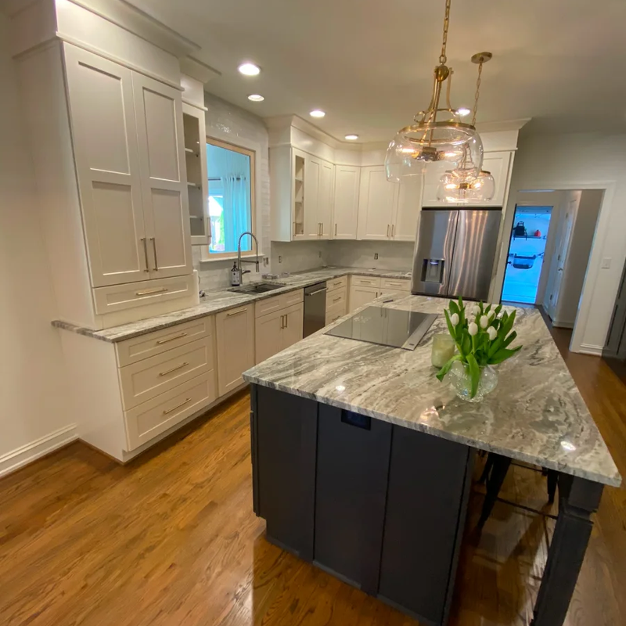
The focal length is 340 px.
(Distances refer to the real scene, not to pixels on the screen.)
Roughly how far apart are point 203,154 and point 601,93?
3223mm

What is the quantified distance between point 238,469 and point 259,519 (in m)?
0.43

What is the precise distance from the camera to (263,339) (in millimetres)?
3195

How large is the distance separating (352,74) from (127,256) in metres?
2.07

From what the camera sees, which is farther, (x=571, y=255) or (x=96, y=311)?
(x=571, y=255)

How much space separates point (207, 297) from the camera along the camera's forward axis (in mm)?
2984

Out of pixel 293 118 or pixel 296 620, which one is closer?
pixel 296 620

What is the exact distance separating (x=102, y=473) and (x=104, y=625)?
977 millimetres

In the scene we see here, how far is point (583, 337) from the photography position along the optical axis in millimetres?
4285

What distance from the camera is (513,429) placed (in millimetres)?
1078

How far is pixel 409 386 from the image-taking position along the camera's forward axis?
1359 mm

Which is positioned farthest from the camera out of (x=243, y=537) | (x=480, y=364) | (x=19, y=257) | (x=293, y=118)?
(x=293, y=118)

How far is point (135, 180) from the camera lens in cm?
204

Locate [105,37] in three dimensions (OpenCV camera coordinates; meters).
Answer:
(-1.11, -1.48, 1.80)

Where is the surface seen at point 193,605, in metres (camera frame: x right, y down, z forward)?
(-0.49, 1.21, 1.39)

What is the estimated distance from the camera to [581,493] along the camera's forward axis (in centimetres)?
97

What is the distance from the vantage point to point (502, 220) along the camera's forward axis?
3777mm

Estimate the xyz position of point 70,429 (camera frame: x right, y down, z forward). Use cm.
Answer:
(-172, 83, 238)

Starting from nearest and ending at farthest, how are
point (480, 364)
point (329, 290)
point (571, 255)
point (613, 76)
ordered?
point (480, 364)
point (613, 76)
point (329, 290)
point (571, 255)

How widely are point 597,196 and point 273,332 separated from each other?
17.0ft

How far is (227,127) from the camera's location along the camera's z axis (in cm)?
321

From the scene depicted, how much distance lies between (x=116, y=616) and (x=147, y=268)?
175 cm
